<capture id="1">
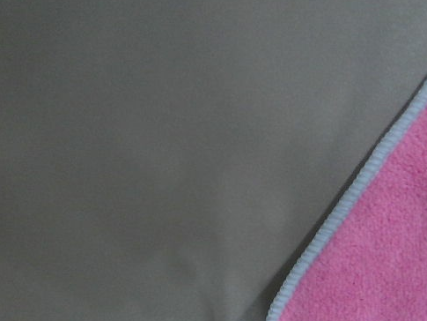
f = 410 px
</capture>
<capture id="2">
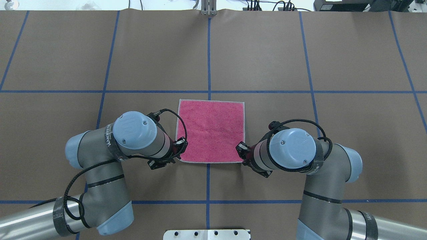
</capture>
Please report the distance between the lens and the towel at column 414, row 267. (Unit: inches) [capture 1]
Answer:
6.6 inches
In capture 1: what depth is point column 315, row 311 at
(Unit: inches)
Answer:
6.6 inches
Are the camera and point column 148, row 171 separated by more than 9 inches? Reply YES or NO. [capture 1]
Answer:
NO
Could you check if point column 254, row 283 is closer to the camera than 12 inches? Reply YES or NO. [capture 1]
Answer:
YES
